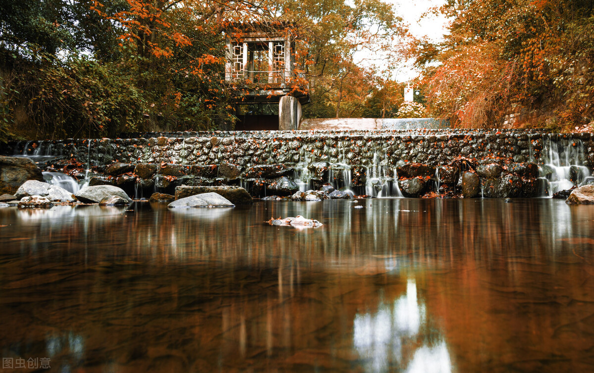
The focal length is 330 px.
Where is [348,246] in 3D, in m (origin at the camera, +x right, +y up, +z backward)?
(0.24, -0.29, -1.59)

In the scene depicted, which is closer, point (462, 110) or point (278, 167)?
point (278, 167)

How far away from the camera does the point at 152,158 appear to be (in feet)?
27.6

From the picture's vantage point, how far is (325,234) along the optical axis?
6.61 ft

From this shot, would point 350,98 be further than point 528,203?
Yes

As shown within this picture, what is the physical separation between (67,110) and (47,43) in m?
2.50

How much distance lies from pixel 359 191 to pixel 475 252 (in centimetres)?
637

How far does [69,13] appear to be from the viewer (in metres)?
12.4

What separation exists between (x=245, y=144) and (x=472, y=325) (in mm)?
8051

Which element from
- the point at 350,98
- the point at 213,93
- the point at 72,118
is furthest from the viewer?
the point at 350,98

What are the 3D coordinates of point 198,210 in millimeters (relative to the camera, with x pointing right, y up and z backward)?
(-1160, -282, -3920)

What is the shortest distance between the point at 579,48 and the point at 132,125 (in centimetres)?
1267

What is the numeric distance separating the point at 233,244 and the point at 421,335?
46.1 inches

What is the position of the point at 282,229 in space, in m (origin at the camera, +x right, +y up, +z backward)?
(-0.09, -0.29, -2.24)

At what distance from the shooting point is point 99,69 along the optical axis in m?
9.17

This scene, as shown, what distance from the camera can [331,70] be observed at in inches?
956

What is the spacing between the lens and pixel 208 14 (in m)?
12.3

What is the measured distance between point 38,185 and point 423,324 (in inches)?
266

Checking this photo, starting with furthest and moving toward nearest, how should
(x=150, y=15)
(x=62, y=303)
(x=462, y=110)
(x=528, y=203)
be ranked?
(x=462, y=110) → (x=150, y=15) → (x=528, y=203) → (x=62, y=303)

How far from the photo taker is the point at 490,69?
10.7 m

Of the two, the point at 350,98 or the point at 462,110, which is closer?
the point at 462,110

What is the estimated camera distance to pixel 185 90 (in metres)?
13.4

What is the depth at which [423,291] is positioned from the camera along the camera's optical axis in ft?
2.93
